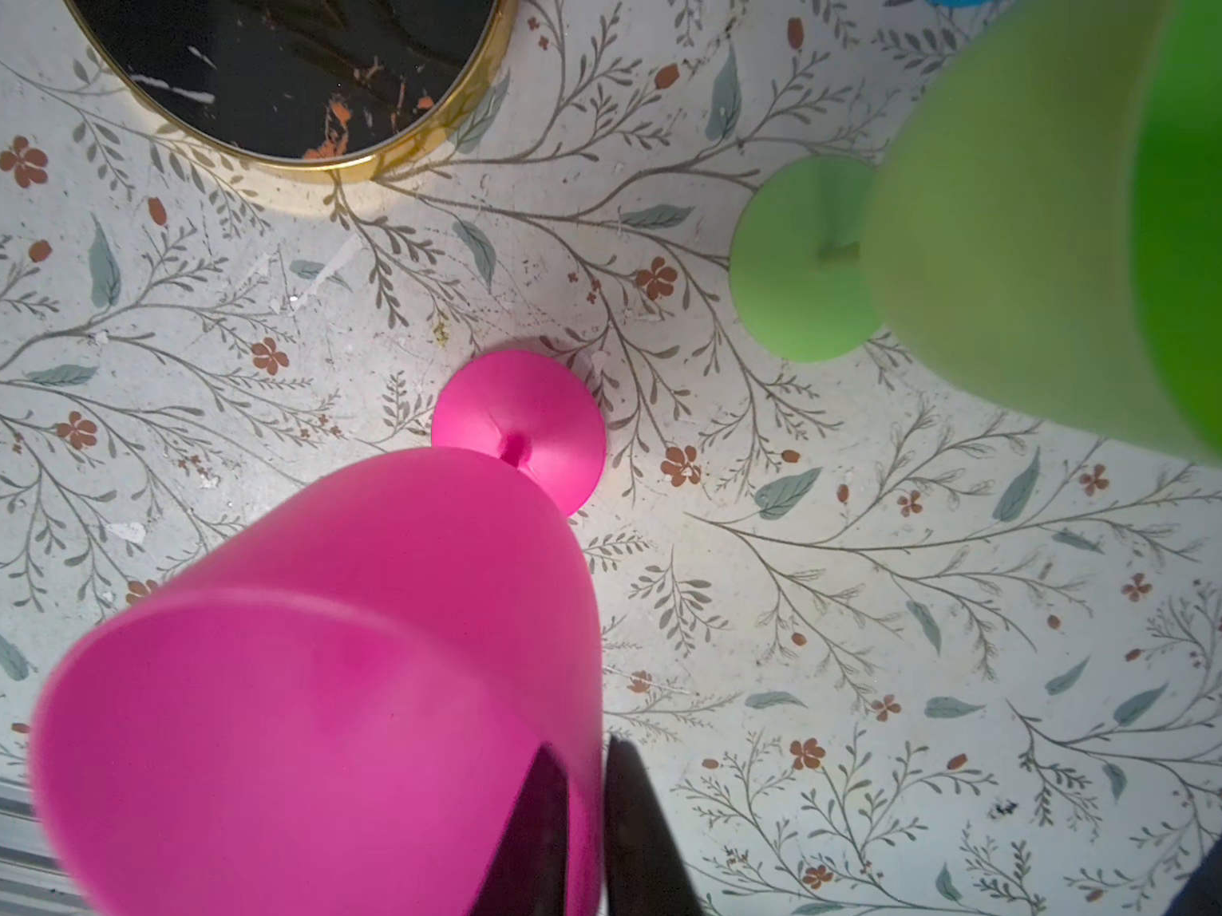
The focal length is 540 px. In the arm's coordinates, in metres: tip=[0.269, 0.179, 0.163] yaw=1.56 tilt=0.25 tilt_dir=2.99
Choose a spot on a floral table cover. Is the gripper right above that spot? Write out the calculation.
Floral table cover: pixel (976, 643)
Spot straight below the gripper: (571, 512)
Error right in the image ≈ 0.204 m
Error up in the image ≈ -0.070 m
Image right, in the arm's axes = (cos(yaw), sin(yaw)) = (cos(1.56), sin(1.56)) = (0.011, 1.000)
Image up, in the arm's axes = (-sin(yaw), cos(yaw)) = (-1.000, 0.011)
Move = error right × image right + error up × image up = 0.204 × (0.011, 1.000) + (-0.070) × (-1.000, 0.011) = (0.072, 0.203) m
New position = tip + move = (0.269, 0.179) + (0.072, 0.203) = (0.341, 0.382) m
Length of the move = √(0.072² + 0.203²) = 0.215 m
Lined up (within 0.02 m)? 0.215 ≥ 0.02, so no
